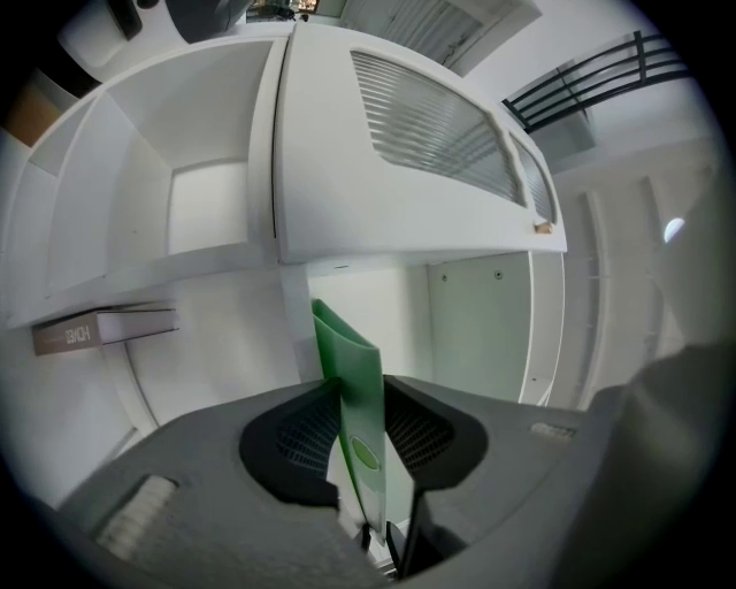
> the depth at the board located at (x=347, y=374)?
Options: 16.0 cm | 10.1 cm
10.1 cm
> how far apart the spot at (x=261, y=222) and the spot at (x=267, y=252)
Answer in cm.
1.8 cm
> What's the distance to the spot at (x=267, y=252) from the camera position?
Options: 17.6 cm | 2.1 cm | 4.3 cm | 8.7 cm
8.7 cm
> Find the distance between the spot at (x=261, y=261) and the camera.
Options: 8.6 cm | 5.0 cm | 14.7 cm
8.6 cm
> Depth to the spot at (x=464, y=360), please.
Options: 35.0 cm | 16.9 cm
35.0 cm
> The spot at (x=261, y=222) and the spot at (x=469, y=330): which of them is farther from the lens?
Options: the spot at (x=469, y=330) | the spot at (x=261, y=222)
the spot at (x=469, y=330)
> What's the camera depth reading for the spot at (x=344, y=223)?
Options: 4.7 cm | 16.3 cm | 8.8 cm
8.8 cm
